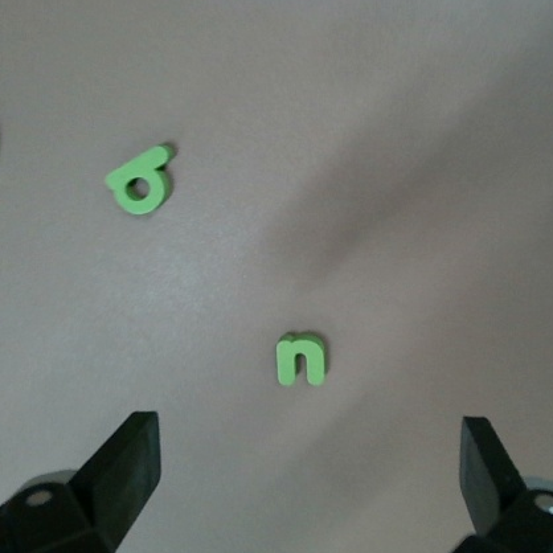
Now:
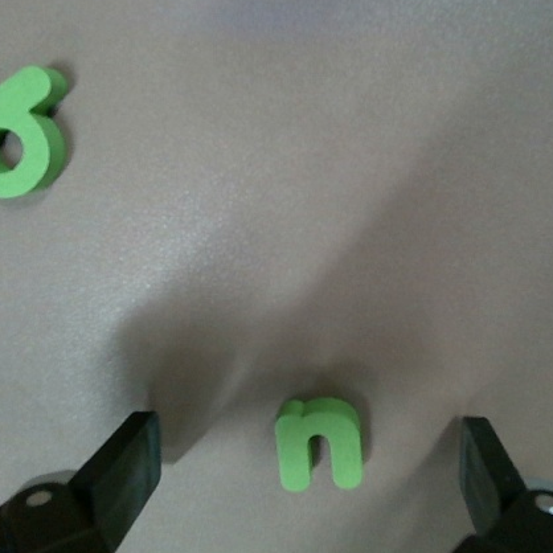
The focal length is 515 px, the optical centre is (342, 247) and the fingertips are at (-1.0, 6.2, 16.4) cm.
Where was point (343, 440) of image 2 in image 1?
[314, 357]
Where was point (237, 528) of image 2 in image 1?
[251, 407]
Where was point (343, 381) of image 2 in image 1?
[317, 323]
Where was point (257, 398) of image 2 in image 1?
[267, 332]
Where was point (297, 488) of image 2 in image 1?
[287, 383]
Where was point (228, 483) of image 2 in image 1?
[246, 382]
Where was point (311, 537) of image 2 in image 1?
[293, 414]
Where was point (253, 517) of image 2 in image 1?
[260, 401]
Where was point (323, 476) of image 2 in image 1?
[302, 378]
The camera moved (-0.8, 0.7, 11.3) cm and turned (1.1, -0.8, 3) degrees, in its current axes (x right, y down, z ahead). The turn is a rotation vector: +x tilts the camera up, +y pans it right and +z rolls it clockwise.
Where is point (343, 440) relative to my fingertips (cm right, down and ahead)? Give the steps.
Match in image 1: (314, 357)
Lens distortion: small
Corrected for the turn = (314, 357) rotated by (-1.1, 0.8, -3) degrees = (327, 368)
Disparity in y = 368 − 440 = -72 px
Pixels from centre = 368 − 247 = 121 px
Depth = (focal length × move down − pixels from centre × move ahead) ÷ disparity = (515 × 0.7 − 121 × 11.3) ÷ (-72) = (360.5 − 1367.3) ÷ (-72) = -1006.8 ÷ (-72) = 14.0 cm
Right of the camera = (x − centre x) × depth ÷ focal length = (343 − 342) × 14.0 ÷ 515 = 0.0 cm
Down from the camera = (y − centre y) × depth ÷ focal length = (440 − 247) × 14.0 ÷ 515 = 5.2 cm
Offset = (right, down, depth) − fingertips = (0.0, 5.2, 14.0) − (-1.0, 6.2, 16.4) = (1.0, -1.0, -2.4) cm
If I closed now, would that point be between the fingertips? maybe
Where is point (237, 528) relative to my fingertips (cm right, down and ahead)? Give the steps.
Match in image 1: (251, 407)
Lens distortion: small
Corrected for the turn = (251, 407) rotated by (-1.1, 0.8, -3) degrees = (267, 422)
Disparity in y = 422 − 528 = -106 px
Pixels from centre = 422 − 247 = 175 px
Depth = (focal length × move down − pixels from centre × move ahead) ÷ disparity = (515 × 0.7 − 175 × 11.3) ÷ (-106) = (360.5 − 1977.5) ÷ (-106) = -1617 ÷ (-106) = 15.3 cm
Right of the camera = (x − centre x) × depth ÷ focal length = (237 − 342) × 15.3 ÷ 515 = -3.1 cm
Down from the camera = (y − centre y) × depth ÷ focal length = (528 − 247) × 15.3 ÷ 515 = 8.3 cm
Offset = (right, down, depth) − fingertips = (-3.1, 8.3, 15.3) − (-1.0, 6.2, 16.4) = (-2.1, 2.1, -1.1) cm
If I closed now, would that point be between the fingertips? no
